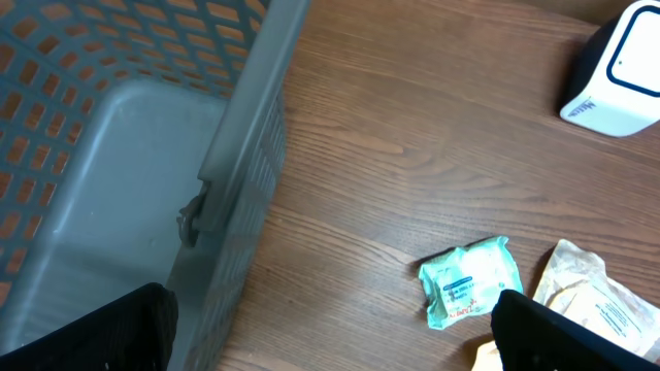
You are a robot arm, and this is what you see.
line length the basket seen at x=103, y=155 to pixel x=218, y=41	22.1 centimeters
camera range to the basket seen at x=103, y=155	39.0 centimeters
pixel x=284, y=268 range from camera	39.3 centimeters
distance from camera to pixel x=528, y=352	8.1 centimeters
depth reading for pixel x=180, y=27	27.5 centimeters
